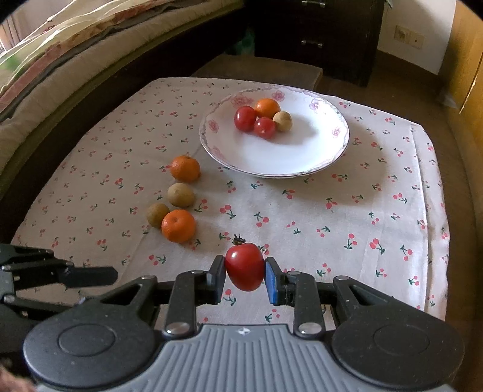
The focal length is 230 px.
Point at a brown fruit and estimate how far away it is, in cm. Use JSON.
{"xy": [282, 121], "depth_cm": 27.2}
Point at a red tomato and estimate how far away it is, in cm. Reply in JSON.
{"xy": [244, 266], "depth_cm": 13.6}
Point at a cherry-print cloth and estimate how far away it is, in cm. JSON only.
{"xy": [347, 217], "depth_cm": 22.2}
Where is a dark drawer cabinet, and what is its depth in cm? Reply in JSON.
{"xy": [314, 36], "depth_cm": 71.3}
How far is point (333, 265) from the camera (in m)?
0.198
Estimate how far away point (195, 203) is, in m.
0.249
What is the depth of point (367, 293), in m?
0.074
